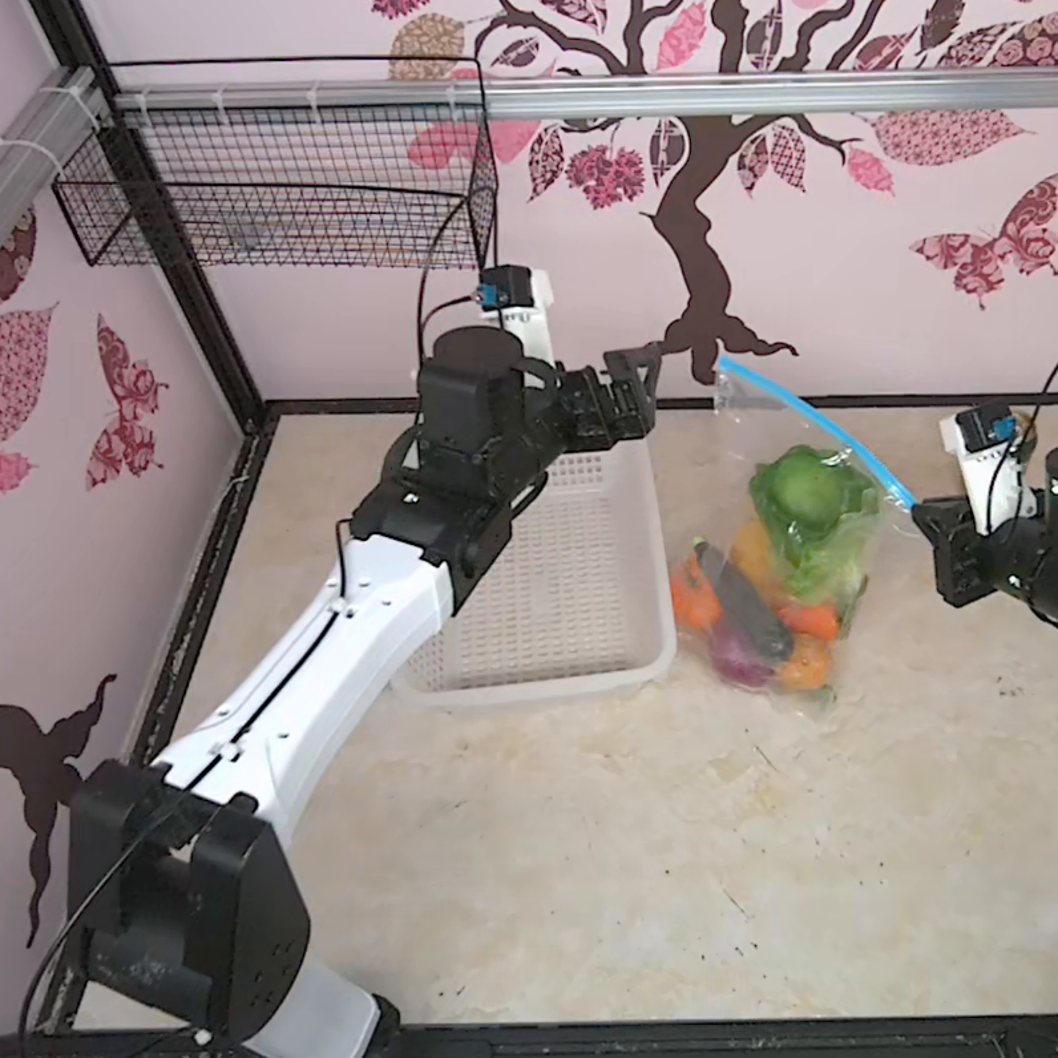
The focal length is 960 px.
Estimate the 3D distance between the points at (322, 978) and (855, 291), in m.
0.912
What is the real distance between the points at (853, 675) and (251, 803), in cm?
67.5
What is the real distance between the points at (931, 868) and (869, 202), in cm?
69.3
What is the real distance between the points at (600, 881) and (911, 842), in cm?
28.7
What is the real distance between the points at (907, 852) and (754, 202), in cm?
69.2
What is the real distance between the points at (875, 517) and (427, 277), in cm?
45.2
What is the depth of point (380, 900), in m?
0.869
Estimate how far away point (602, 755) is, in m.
0.943
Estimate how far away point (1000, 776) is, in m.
0.926
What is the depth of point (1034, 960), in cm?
82.3
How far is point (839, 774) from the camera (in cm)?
93.2
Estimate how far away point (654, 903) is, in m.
0.856
